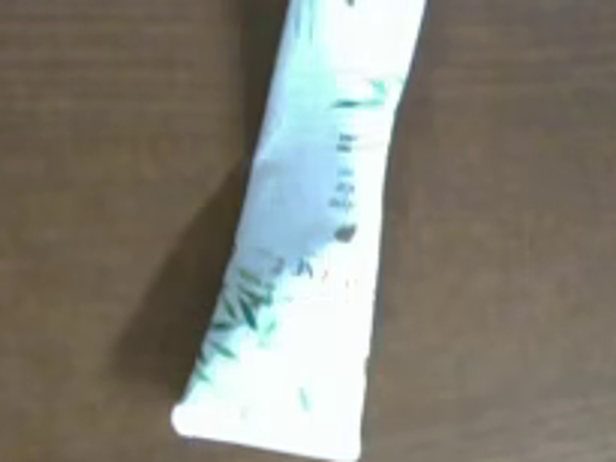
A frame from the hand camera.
Prompt: What depth does the camera see pixel (7, 13) at?
1) 38.8 cm
2) 79.5 cm
Response: 1

Prompt: I want to know how far the white tube at (311, 196) is from the camera.
1) 35.6 cm
2) 87.1 cm
3) 55.7 cm
Response: 1

Prompt: Depth order question: does pixel (464, 94) come after pixel (175, 409) going away from the camera?
1) Yes
2) No
Response: 1

Prompt: distance from camera to pixel (67, 295)?
1) 67.9 cm
2) 37.7 cm
Response: 2

Prompt: The white tube at (311, 196) to pixel (67, 295), how far?
1) 17.3 cm
2) 50.9 cm
3) 29.7 cm
4) 10.1 cm
Response: 4

